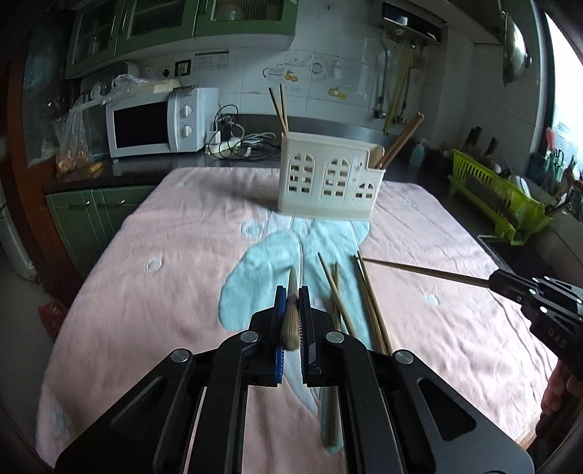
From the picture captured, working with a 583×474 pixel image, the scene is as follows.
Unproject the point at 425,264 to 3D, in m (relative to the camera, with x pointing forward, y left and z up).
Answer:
(0.336, -0.226, -0.049)

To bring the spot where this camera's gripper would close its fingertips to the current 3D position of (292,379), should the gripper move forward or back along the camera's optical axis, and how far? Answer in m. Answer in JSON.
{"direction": "forward", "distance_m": 0.050}

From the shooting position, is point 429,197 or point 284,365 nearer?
point 284,365

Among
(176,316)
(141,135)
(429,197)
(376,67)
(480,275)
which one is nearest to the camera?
(176,316)

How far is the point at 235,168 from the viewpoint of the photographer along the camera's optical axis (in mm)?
587

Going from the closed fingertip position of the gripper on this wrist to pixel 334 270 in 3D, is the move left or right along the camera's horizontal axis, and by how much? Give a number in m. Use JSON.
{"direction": "right", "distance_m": 0.057}

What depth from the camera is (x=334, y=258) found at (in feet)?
1.074

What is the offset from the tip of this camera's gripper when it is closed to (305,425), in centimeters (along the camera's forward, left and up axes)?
(1.2, -1.1, -13.0)

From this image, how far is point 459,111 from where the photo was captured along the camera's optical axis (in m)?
0.845

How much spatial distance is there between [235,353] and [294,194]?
0.349 metres

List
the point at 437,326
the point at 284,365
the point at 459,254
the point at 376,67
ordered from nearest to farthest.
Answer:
the point at 284,365, the point at 437,326, the point at 459,254, the point at 376,67

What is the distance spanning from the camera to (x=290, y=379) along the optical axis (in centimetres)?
18.1

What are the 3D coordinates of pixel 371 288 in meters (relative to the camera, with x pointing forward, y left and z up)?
(0.286, -0.105, -0.072)

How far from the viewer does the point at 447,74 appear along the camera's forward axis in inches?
28.62

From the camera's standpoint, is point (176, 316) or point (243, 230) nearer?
point (176, 316)

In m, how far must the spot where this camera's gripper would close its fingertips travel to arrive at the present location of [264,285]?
0.148

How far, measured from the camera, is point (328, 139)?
387 mm

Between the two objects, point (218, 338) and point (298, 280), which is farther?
point (298, 280)

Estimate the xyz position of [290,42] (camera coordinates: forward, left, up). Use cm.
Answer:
(65.5, 1.4, 77.7)

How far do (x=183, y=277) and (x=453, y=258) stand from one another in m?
0.460

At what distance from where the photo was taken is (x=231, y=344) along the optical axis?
67 millimetres

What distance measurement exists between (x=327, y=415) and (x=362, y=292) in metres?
0.165

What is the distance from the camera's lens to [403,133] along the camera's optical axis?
1.011ft

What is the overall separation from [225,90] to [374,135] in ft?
2.659

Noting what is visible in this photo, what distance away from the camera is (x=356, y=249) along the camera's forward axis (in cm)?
35.1

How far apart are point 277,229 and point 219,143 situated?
57.7cm

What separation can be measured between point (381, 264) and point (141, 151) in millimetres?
897
